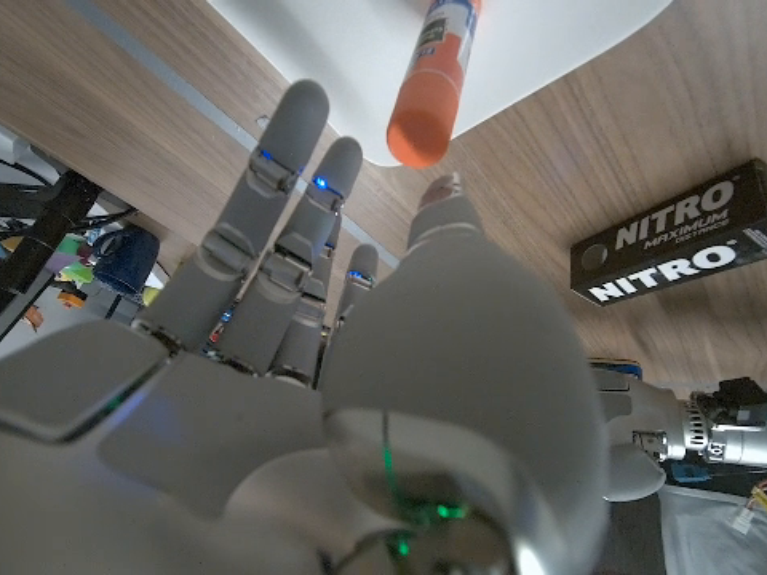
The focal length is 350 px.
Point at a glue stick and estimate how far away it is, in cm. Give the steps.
Pixel: (421, 125)
Endpoints: (407, 74), (461, 87)
Span in pixels = sqrt((461 - 407)^2 + (87 - 74)^2) = 56 px
Actual span: about 2.3 cm
Depth = focal length * actual span / span in pixels = 350 * 2.3 / 56 = 14.4 cm
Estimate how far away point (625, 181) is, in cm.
26.0
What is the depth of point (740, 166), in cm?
22.7
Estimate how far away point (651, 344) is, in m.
0.44
